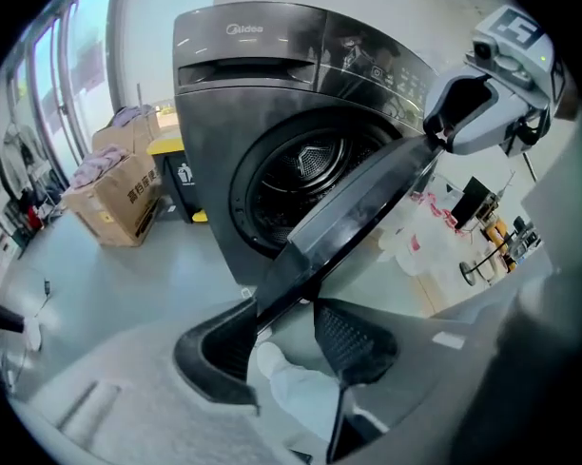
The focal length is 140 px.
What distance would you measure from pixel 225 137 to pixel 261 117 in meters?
0.07

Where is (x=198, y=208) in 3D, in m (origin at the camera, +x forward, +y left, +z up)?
(0.829, 0.600, 0.154)

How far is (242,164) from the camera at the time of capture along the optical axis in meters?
0.24

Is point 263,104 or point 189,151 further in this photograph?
point 189,151

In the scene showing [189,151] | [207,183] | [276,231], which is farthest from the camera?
[276,231]

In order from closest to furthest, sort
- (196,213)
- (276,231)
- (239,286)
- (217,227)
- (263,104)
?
1. (263,104)
2. (217,227)
3. (276,231)
4. (239,286)
5. (196,213)

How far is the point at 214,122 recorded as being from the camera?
0.579 feet

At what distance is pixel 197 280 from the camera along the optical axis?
0.63 meters

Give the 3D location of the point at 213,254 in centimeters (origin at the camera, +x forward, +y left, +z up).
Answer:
(74.6, 43.5, -12.5)

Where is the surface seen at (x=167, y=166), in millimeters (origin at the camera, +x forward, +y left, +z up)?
(552, 622, 332)

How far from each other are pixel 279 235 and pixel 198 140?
349mm

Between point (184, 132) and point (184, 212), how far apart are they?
0.81 meters

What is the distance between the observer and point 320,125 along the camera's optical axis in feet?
0.68

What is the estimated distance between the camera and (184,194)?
73.0 cm

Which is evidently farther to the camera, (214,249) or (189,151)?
(214,249)

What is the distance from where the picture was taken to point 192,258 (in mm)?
702

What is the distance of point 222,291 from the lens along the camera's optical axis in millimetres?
624

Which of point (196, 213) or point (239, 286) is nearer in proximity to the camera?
point (239, 286)

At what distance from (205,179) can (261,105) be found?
0.17 m

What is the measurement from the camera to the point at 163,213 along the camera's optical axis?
33.56 inches

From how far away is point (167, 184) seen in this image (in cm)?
64.0

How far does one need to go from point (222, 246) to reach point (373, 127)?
18.84 inches

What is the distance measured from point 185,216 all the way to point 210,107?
877 millimetres
